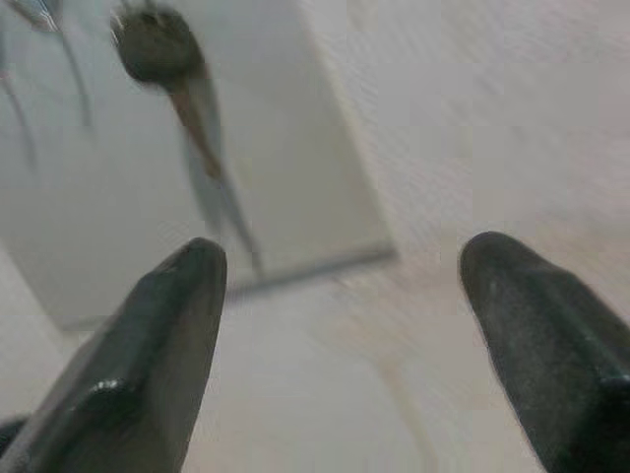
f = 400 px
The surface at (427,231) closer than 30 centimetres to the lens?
yes
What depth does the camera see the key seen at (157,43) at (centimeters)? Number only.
17.3
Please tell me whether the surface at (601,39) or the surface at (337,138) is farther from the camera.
surface at (337,138)
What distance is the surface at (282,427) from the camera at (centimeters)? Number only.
27.2
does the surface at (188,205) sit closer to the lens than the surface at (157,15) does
no
